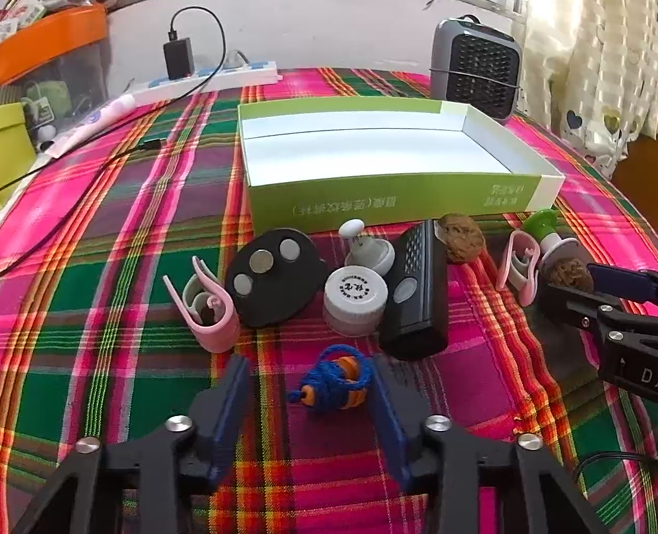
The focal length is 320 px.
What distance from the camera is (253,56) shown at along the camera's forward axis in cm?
52.1

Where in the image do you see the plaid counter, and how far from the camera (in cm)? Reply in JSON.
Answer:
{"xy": [50, 344], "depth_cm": 11.9}

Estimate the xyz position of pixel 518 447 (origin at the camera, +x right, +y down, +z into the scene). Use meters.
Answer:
(0.051, 0.046, 0.063)

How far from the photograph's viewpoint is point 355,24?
506 millimetres

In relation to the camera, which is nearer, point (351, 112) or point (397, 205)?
point (397, 205)

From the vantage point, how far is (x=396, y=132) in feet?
0.94

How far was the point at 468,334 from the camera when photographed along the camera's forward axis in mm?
140

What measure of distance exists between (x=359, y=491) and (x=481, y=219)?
0.18 meters

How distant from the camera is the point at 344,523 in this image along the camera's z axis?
83 millimetres

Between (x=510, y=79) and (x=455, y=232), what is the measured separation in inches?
11.52

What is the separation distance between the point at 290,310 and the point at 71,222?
198mm

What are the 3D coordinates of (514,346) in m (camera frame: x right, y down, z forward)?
(0.092, 0.038, 0.135)

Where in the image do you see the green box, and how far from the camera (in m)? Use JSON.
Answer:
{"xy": [390, 200], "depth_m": 0.173}

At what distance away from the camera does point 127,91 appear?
0.38 meters

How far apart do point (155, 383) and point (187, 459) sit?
65mm

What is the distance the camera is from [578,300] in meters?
0.12

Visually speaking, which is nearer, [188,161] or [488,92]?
[188,161]

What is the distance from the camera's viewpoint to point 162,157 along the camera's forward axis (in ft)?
0.82
